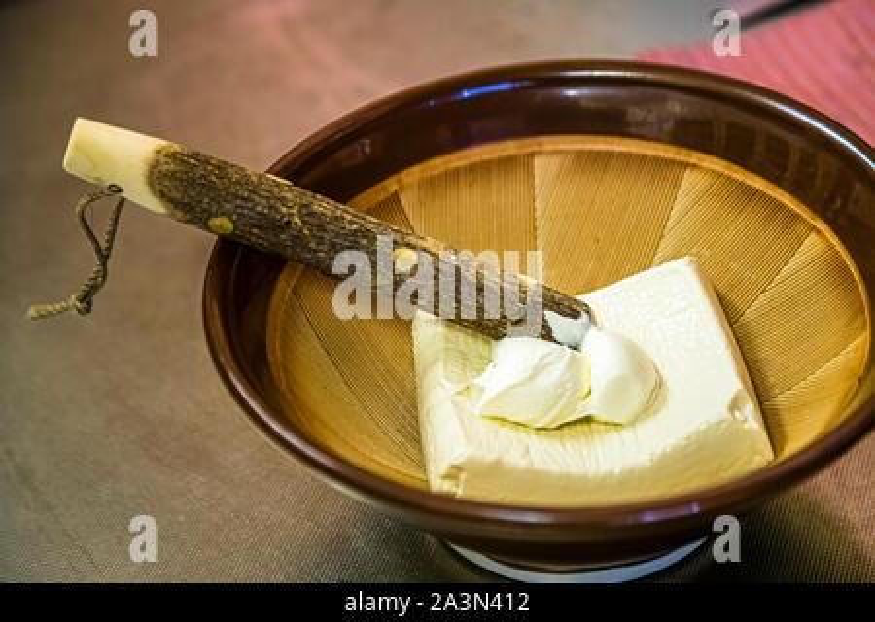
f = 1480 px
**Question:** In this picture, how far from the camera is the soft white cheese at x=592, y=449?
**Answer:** Roughly 448 mm.

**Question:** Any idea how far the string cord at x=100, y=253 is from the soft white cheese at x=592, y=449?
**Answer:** I get 165 mm.

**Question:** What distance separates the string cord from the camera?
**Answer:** I'd estimate 465 mm.

